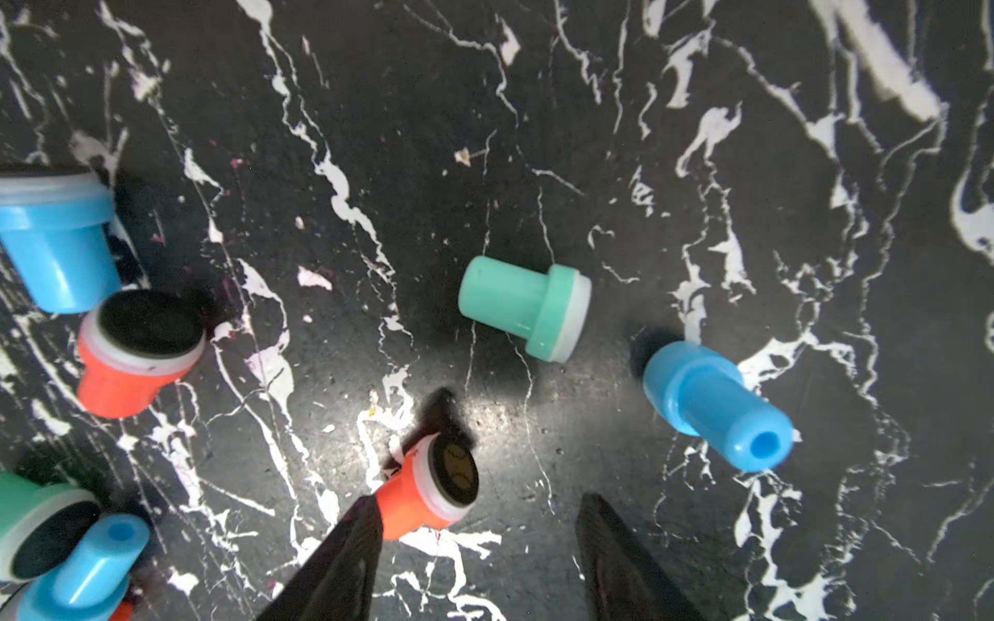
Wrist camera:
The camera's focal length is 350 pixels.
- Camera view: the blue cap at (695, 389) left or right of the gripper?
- right
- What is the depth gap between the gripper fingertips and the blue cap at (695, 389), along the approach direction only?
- 2.1 centimeters
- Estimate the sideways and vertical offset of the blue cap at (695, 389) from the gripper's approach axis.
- 6.3 centimeters to the right and 2.3 centimeters up
